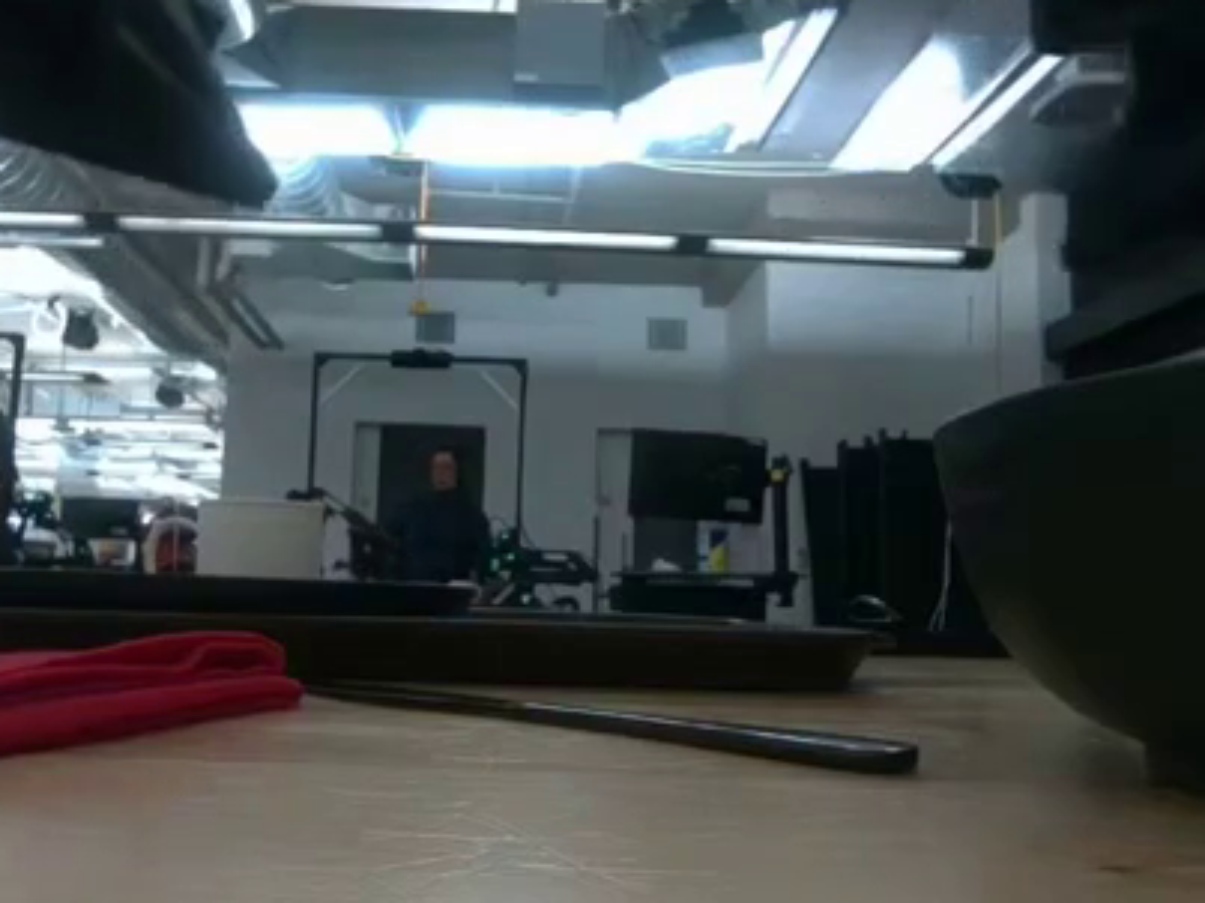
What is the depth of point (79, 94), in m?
0.272
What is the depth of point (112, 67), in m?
0.269
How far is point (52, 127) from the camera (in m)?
0.269
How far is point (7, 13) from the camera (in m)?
0.248
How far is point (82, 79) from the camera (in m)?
0.271
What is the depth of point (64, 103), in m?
0.270
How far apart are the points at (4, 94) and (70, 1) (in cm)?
3.0
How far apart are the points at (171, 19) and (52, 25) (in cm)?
4.6
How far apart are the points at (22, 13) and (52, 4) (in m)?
0.010
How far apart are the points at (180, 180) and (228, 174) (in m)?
0.014
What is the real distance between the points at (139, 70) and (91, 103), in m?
0.018
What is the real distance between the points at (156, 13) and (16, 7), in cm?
4.9
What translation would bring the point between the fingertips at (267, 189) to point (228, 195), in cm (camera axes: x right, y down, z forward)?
-1.0, 0.3, -0.5
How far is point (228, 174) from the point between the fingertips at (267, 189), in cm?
1.2
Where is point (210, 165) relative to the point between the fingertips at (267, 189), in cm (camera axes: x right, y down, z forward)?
-1.4, -0.4, -0.8
